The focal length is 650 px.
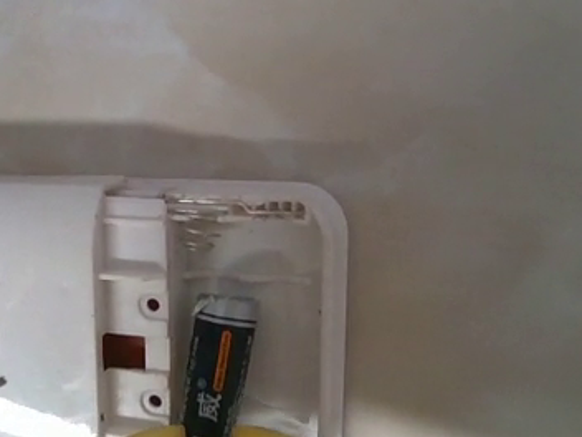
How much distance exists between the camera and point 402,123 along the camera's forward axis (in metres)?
0.104

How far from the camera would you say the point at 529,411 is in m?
0.107

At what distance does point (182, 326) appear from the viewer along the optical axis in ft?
0.348

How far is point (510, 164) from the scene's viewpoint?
10.2 centimetres

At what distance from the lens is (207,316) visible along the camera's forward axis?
99mm

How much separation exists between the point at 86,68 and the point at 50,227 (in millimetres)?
30

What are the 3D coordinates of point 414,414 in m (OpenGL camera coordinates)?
(0.020, -0.032, -0.110)

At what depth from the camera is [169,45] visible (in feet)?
0.352

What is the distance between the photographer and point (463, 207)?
0.104 m

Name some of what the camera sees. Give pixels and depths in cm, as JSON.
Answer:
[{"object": "dark battery", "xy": [215, 371], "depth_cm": 9.9}]

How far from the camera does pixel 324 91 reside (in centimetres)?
10.5

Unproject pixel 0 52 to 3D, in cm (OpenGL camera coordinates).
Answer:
(-5.3, 3.0, -11.2)

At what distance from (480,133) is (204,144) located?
43 mm

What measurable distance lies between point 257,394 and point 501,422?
39 mm

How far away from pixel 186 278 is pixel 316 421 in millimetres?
33
